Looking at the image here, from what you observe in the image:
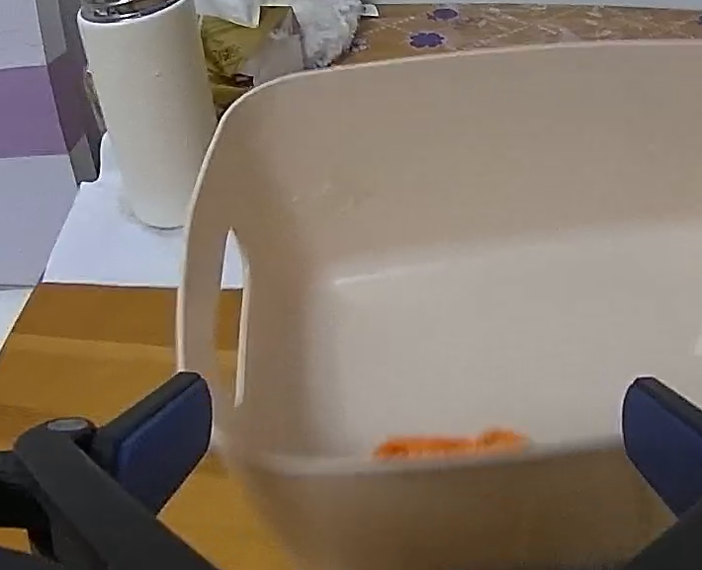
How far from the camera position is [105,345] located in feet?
1.229

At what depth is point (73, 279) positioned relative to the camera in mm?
413

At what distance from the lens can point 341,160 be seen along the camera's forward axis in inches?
13.56

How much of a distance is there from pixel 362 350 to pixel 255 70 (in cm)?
22.7

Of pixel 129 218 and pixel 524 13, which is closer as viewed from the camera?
pixel 129 218

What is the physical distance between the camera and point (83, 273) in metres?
0.415

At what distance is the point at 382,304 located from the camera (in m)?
0.374

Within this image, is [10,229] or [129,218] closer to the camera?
[129,218]

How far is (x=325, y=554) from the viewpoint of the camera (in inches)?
8.36

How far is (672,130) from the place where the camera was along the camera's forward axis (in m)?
0.341

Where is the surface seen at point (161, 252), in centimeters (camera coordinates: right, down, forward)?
(-11.1, -1.8, 42.1)

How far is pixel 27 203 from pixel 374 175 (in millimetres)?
495

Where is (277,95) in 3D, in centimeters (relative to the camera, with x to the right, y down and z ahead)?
(-3.3, -8.2, 31.5)

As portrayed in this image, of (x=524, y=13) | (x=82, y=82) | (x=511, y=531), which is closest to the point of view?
(x=511, y=531)

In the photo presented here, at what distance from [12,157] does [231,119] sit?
18.90 inches

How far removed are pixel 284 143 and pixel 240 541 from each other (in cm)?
17.5

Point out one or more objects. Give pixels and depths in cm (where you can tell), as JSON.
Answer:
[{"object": "white thermos", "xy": [147, 92], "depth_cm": 37.3}, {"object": "beige plastic bin", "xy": [517, 117], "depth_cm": 33.6}, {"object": "orange cloth", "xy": [453, 443]}]

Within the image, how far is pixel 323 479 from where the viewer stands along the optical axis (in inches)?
6.91
